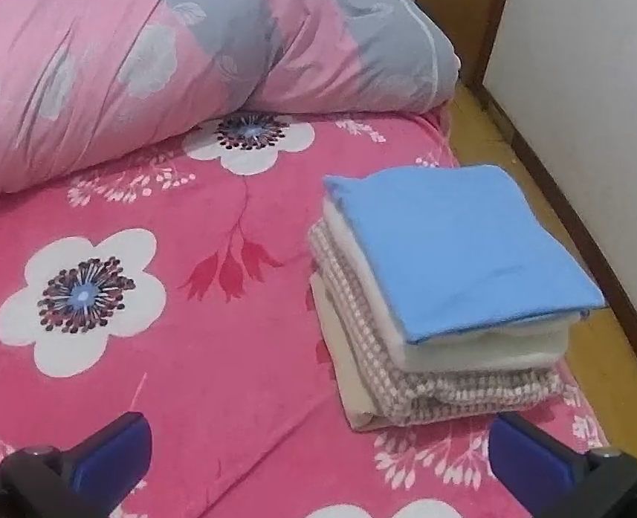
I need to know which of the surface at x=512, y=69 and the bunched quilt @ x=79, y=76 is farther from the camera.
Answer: The surface at x=512, y=69
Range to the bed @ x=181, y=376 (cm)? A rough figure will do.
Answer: 67 centimeters
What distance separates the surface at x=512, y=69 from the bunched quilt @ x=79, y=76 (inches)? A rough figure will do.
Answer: 62 inches
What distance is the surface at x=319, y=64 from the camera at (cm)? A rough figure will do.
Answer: 96 centimeters
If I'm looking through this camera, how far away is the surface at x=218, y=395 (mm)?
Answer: 658 millimeters
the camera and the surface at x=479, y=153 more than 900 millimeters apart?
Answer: Yep
